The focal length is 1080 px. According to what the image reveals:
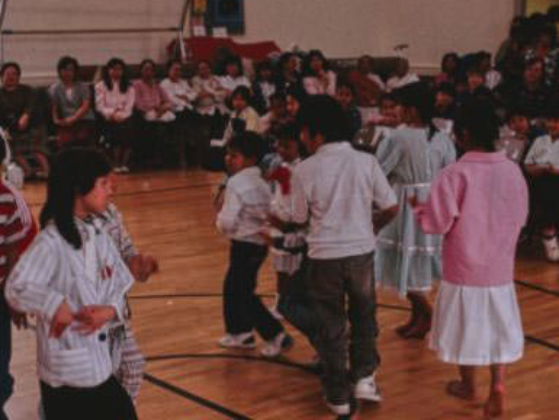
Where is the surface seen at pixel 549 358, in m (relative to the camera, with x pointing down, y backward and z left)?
(0.70, -5.18, -1.28)

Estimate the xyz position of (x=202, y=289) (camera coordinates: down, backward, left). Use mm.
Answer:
(470, -6369, 453)

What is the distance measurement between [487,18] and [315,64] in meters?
3.17

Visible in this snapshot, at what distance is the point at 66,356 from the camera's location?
10.5 feet

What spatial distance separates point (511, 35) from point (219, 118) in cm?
387

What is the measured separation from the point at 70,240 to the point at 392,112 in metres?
3.91

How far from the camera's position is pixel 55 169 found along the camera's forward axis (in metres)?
3.23

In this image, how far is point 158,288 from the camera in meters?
6.43

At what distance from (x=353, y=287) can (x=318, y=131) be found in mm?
627

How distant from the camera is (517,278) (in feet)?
22.4

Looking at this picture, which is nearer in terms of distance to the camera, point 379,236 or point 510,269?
point 510,269

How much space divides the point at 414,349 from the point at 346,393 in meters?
1.00

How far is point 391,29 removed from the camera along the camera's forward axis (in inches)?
628

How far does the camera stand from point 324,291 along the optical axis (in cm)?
426

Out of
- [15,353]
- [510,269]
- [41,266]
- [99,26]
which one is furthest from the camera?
[99,26]

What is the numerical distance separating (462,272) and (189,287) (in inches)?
98.5

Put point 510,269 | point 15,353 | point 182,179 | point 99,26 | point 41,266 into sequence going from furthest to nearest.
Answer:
point 99,26 > point 182,179 > point 15,353 > point 510,269 > point 41,266

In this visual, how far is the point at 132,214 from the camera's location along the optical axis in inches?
350

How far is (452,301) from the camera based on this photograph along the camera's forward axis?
4.32 m

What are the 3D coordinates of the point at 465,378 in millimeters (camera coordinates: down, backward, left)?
(709, -4585, -782)

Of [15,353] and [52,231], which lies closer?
[52,231]

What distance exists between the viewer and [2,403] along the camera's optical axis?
12.5 feet

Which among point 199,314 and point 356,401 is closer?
point 356,401
